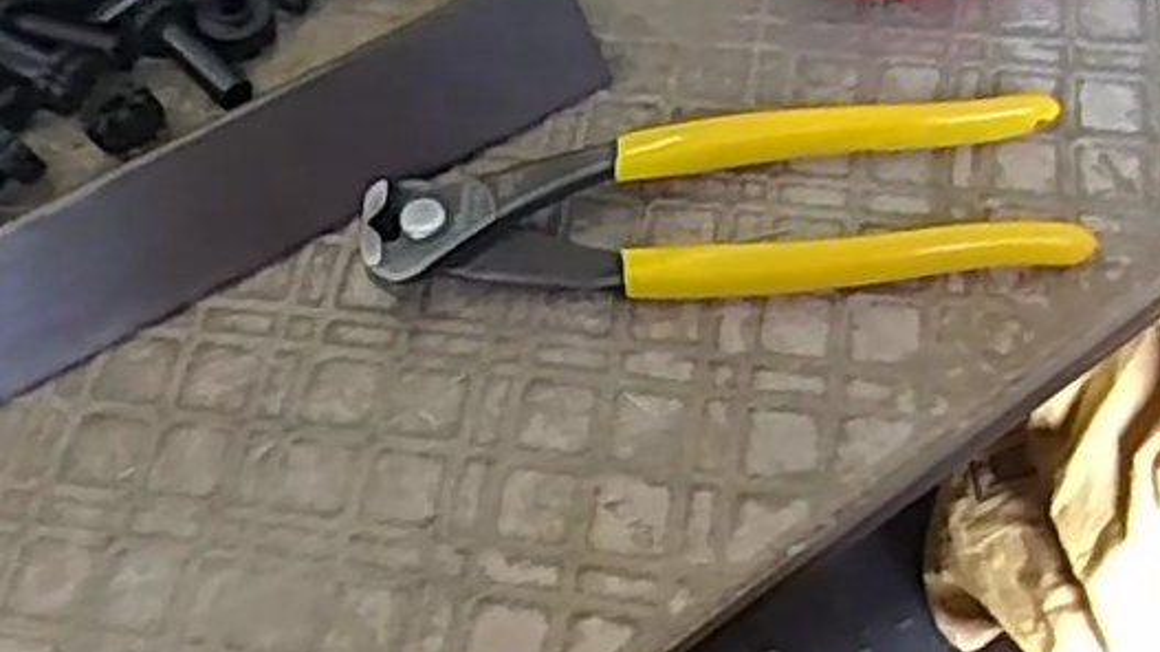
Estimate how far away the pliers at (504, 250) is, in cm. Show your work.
Opposite edges: (373, 277), (1081, 227)
Actual span across the view ≈ 17.1 cm
Span in pixels = √((1081 − 373)² + (277 − 227)²) = 710 px
Focal length ≈ 1350 px
Distance from the camera = focal length × actual span ÷ span in pixels = 1350 × 17.1 ÷ 710 = 32.5 cm
